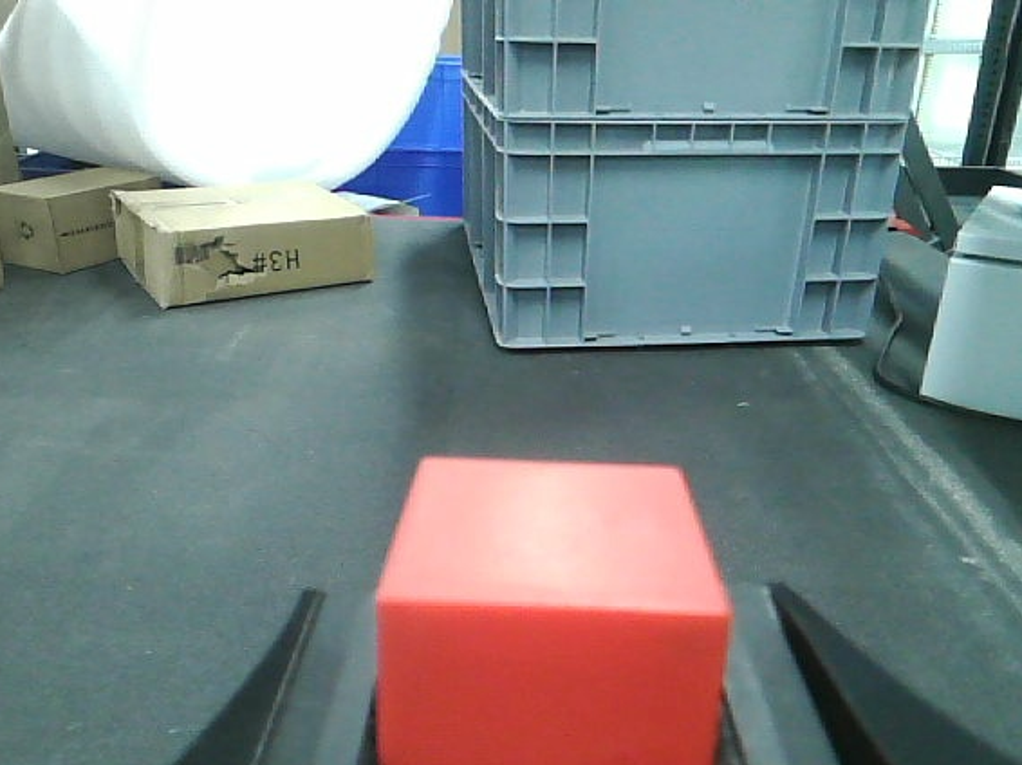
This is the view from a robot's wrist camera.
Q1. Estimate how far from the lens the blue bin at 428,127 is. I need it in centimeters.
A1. 157.8

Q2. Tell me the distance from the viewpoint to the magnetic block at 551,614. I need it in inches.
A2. 3.2

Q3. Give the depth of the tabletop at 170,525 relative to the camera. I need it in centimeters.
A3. 59.6

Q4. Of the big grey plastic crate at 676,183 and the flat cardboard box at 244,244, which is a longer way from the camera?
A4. flat cardboard box

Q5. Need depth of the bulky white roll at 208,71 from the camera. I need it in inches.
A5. 45.1

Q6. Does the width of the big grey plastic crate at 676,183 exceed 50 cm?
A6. no

